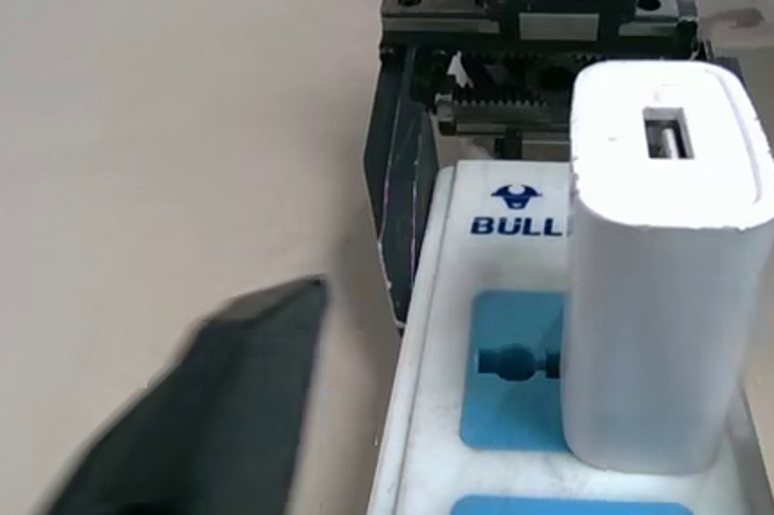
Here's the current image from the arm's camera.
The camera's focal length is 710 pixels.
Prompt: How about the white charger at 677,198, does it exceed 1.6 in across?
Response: No.

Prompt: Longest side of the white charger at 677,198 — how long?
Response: I'd guess 2.6 in.

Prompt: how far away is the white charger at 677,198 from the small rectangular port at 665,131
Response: Roughly 0.8 in in a straight line.

